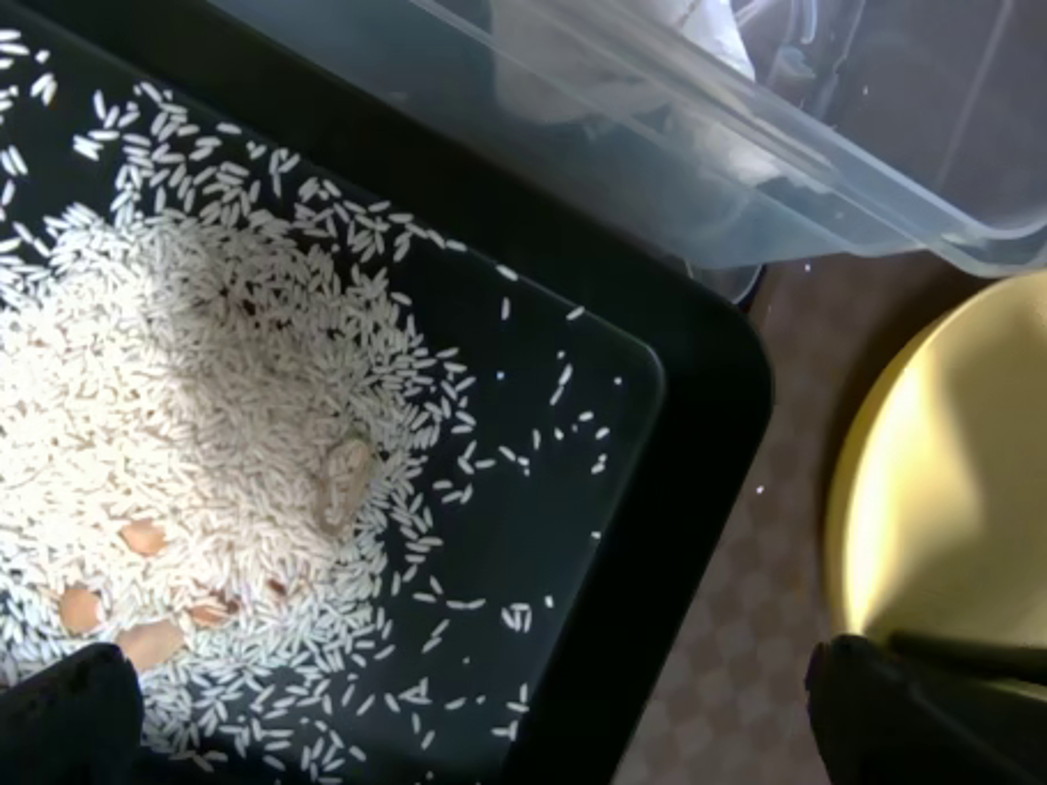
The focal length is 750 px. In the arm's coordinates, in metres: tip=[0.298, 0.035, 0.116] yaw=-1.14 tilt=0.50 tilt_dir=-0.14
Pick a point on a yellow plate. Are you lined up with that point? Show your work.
Yellow plate: pixel (1018, 470)
Where the gripper would land: (341, 519)
Gap right in the image ≈ 0.250 m
Gap up in the image ≈ 0.007 m
Image right, in the arm's axes = (cos(yaw), sin(yaw)) = (cos(-1.14), sin(-1.14)) = (0.418, -0.909)
Image up, in the arm's axes = (-sin(yaw), cos(yaw)) = (0.909, 0.418)
Move = gap right × image right + gap up × image up = 0.250 × (0.418, -0.909) + 0.007 × (0.909, 0.418) = (0.111, -0.224) m
Goal = tip + move = (0.298, 0.035) + (0.111, -0.224) = (0.409, -0.189) m
Distance to move = √(0.111² + (-0.224)²) = 0.250 m
Lined up (within 0.02 m)? 0.250 ≥ 0.02, so no
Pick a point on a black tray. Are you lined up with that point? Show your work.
Black tray: pixel (178, 37)
Where the gripper would land: (341, 519)
Gap right in the image ≈ -0.042 m
Gap up in the image ≈ 0.122 m
Image right, in the arm's axes = (cos(yaw), sin(yaw)) = (cos(-1.14), sin(-1.14)) = (0.418, -0.909)
Image up, in the arm's axes = (-sin(yaw), cos(yaw)) = (0.909, 0.418)
Move = gap right × image right + gap up × image up = -0.042 × (0.418, -0.909) + 0.122 × (0.909, 0.418) = (0.093, 0.089) m
Goal = tip + move = (0.298, 0.035) + (0.093, 0.089) = (0.391, 0.124) m
Distance to move = √(0.093² + 0.089²) = 0.129 m
Lined up (within 0.02 m)? 0.129 ≥ 0.02, so no
